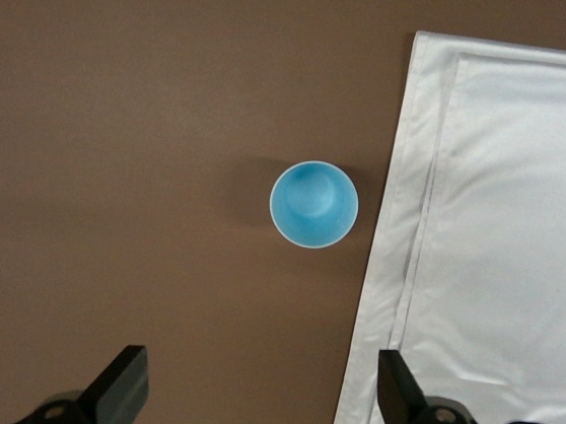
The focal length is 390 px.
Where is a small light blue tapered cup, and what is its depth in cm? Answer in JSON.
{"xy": [312, 201], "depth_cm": 42.1}
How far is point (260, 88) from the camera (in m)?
0.404
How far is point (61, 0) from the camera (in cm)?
39.1
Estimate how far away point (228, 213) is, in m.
0.429
